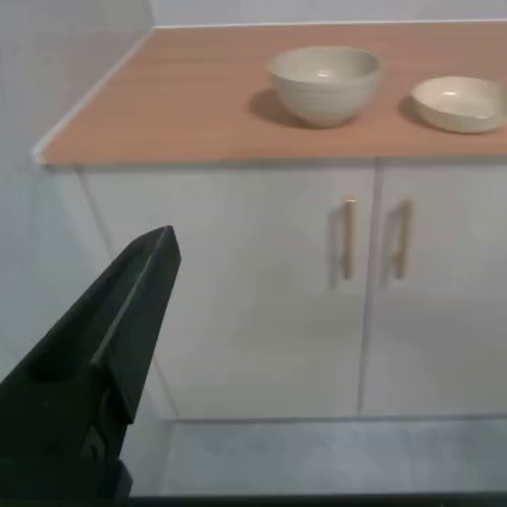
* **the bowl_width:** 5 in
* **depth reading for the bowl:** 20 in
